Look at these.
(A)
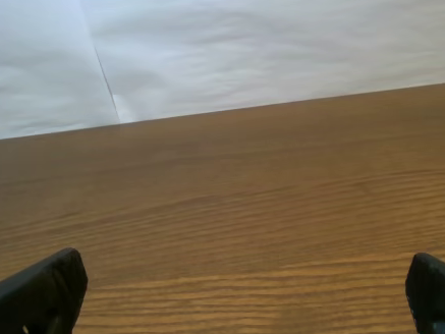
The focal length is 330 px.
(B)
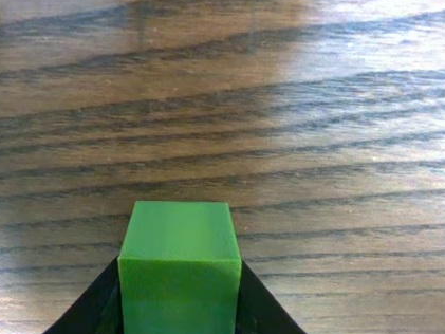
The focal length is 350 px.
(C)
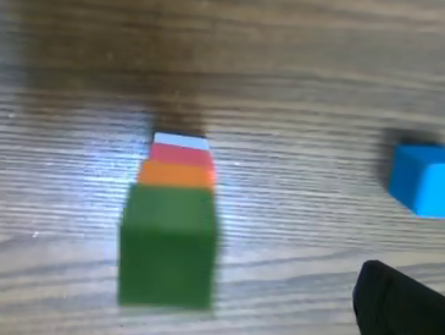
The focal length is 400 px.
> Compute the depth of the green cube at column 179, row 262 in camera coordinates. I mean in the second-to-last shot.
roughly 2.8in
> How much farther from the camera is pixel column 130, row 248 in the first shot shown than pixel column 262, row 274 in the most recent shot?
5.3in
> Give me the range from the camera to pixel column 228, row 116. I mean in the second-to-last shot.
roughly 3.5in
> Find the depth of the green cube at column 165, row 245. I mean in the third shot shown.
roughly 4.1in
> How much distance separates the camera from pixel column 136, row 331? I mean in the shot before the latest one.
roughly 2.5in
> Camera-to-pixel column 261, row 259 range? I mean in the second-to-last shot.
roughly 4.2in
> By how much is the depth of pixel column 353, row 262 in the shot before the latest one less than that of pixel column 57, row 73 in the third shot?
2.7in
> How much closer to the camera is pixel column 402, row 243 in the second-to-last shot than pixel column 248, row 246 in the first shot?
8.9in
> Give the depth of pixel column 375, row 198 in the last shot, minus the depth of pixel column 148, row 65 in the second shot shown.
5.4in
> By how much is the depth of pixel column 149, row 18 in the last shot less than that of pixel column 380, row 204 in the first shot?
7.0in
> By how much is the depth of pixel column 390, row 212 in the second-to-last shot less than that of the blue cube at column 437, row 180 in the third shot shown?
3.4in
